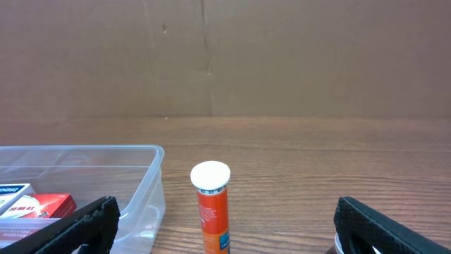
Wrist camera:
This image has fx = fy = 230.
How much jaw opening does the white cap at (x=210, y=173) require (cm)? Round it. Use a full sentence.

In reality, the white cap at (x=210, y=173) is 3 cm wide.

